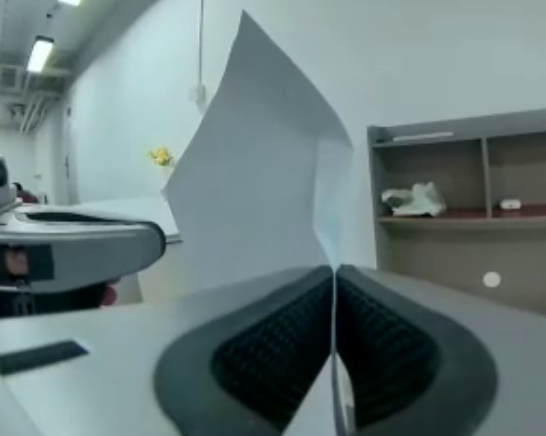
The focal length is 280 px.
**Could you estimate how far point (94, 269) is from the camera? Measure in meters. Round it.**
0.15 m

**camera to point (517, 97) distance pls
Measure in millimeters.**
529 mm

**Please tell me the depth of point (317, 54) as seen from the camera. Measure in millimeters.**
918 mm

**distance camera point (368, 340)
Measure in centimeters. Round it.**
9 cm

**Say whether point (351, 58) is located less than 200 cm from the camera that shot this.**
yes

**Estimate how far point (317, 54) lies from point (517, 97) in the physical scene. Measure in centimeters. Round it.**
71 cm

